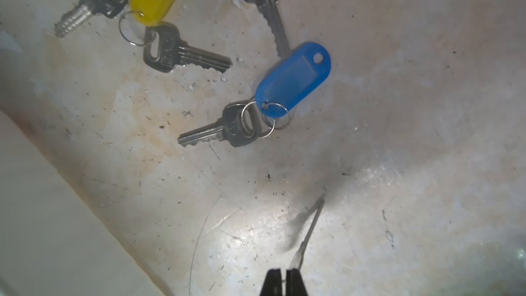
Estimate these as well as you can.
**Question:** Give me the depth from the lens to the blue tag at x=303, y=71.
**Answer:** ~122 mm

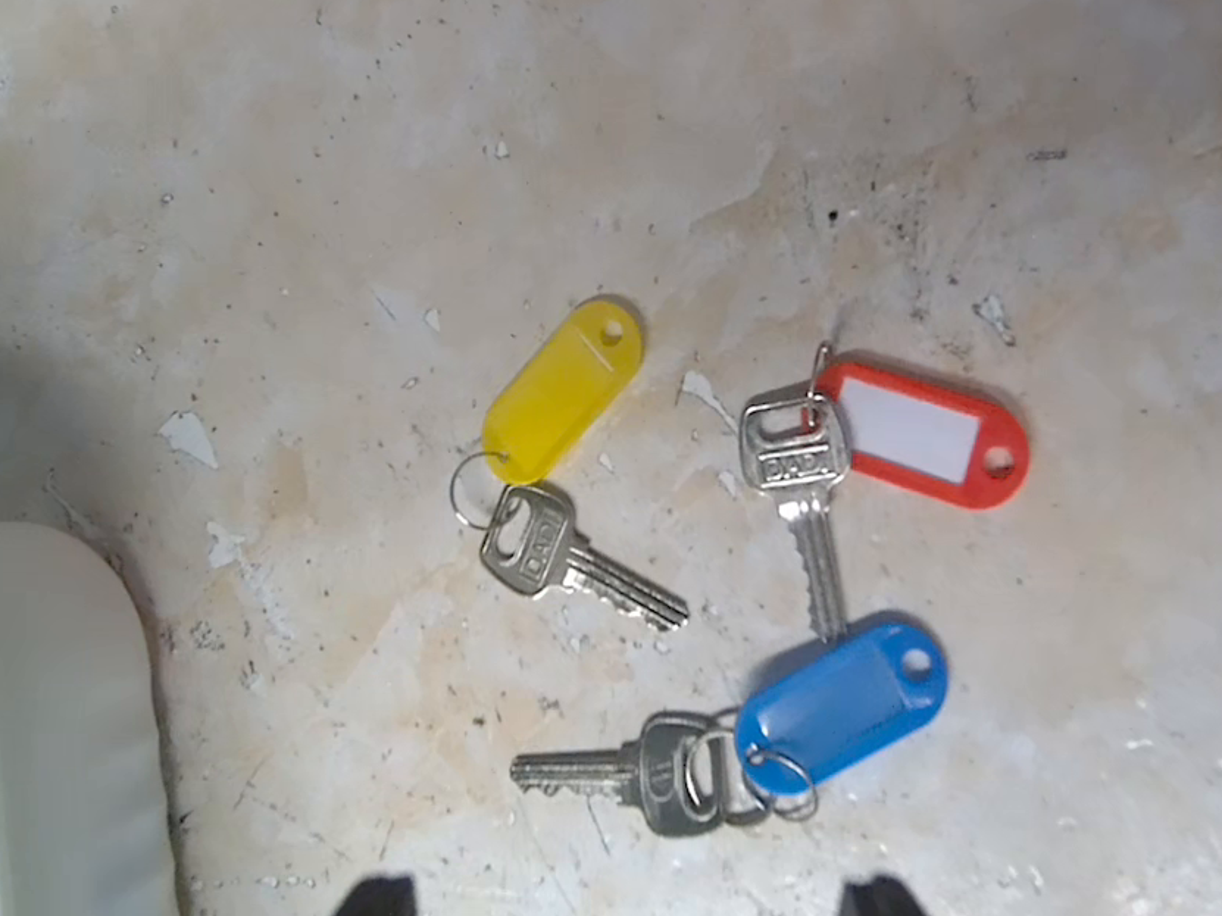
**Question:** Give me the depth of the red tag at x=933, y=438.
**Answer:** ~214 mm

